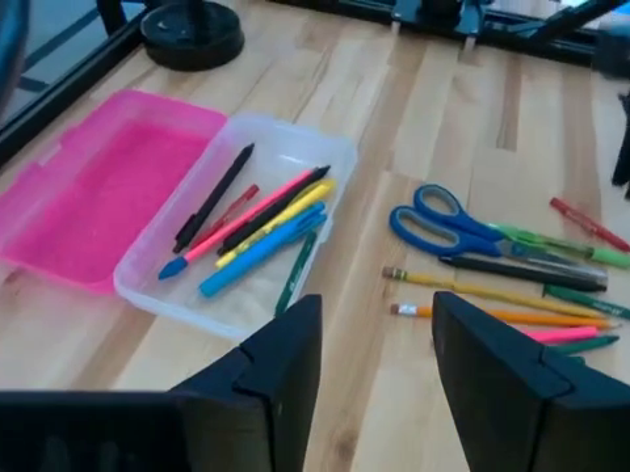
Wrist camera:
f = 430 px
Q1. If the orange pencil seen at 410,310 is to end up where the pink highlighter seen at 567,334 is now, must it go right or left in the camera view?
A1. right

Q2. Tapping the pink highlighter seen at 567,334 on its left edge sends it which way, toward the centre or away from the centre of the image?
A2. away from the centre

